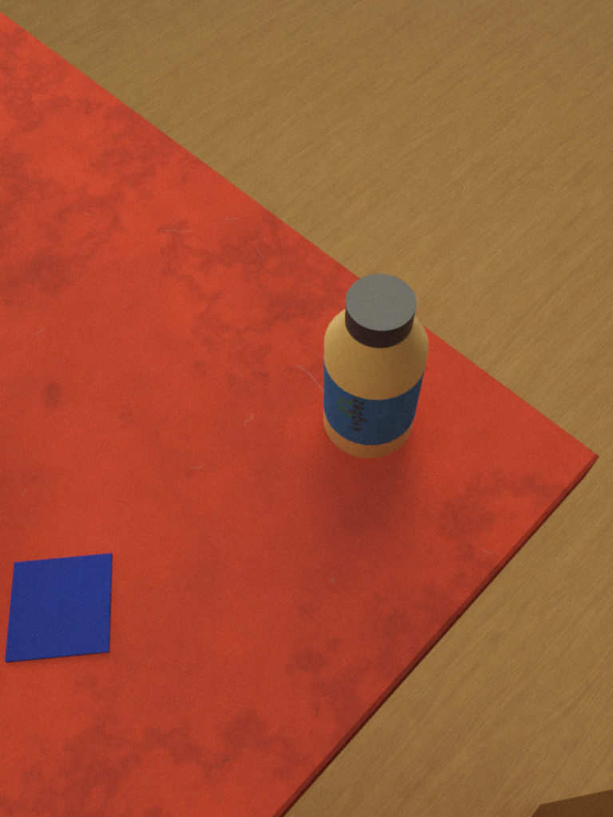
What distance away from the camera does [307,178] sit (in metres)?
1.60

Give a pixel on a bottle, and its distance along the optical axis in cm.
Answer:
[373,367], 34.2 cm

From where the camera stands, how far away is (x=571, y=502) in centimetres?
124.2

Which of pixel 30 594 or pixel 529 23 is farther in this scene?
pixel 529 23

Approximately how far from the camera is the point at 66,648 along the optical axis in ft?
1.19

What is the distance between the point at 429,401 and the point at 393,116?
1411 mm

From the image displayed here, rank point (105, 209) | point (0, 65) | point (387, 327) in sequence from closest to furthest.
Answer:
point (387, 327)
point (105, 209)
point (0, 65)

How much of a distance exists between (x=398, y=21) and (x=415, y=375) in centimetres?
174.9

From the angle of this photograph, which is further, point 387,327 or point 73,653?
point 73,653

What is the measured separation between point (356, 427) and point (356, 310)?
7.3cm

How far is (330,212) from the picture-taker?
155.2 cm

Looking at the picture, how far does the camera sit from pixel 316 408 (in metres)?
0.42

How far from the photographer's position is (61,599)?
373 mm

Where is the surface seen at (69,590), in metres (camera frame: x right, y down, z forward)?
(-0.113, 0.087, 0.375)

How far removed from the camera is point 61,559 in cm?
38.3

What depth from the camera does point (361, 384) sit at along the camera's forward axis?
34.8cm

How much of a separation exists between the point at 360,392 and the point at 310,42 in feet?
5.51

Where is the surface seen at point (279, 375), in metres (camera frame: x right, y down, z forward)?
(-0.015, -0.018, 0.435)
